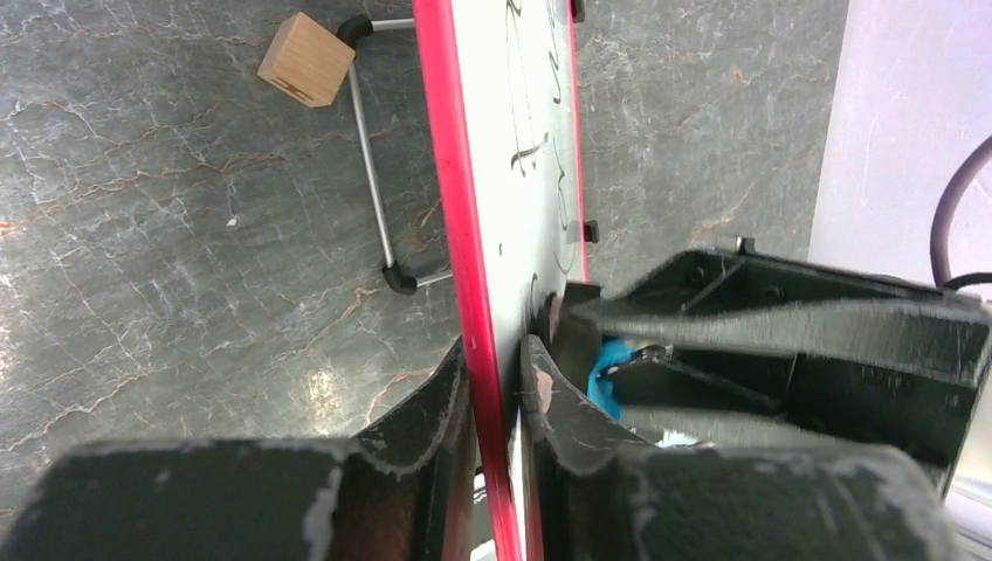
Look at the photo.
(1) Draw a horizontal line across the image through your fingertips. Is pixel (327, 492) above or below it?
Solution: Below.
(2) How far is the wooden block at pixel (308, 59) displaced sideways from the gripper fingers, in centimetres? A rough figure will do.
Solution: 9 centimetres to the left.
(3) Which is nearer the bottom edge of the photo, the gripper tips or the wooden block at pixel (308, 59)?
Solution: The gripper tips.
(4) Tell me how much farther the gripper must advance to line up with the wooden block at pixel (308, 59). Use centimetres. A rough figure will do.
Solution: 15 centimetres.
